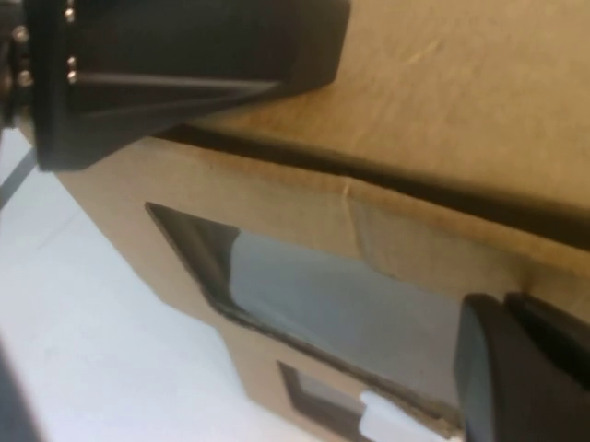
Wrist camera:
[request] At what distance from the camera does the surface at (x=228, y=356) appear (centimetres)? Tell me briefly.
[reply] Close to 45.3 centimeters.
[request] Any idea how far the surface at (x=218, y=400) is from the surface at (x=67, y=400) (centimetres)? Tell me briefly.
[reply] About 13.6 centimeters, straight-line.
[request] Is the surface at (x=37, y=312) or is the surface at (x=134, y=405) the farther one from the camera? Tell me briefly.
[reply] It would be the surface at (x=37, y=312).
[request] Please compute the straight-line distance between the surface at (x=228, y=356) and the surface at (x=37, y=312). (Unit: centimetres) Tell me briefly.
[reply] 21.5 centimeters
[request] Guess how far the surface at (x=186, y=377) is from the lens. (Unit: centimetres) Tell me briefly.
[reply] Around 45.1 centimeters.
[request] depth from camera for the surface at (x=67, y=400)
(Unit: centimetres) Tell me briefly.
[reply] Somewhere near 46.8 centimeters.
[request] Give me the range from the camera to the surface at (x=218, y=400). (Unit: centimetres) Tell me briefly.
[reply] Approximately 43.0 centimeters.
